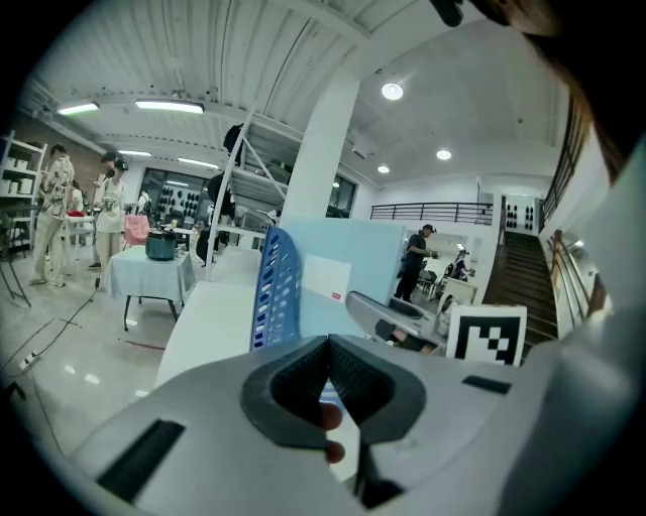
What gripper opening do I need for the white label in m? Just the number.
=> 0.055
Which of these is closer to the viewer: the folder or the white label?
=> white label
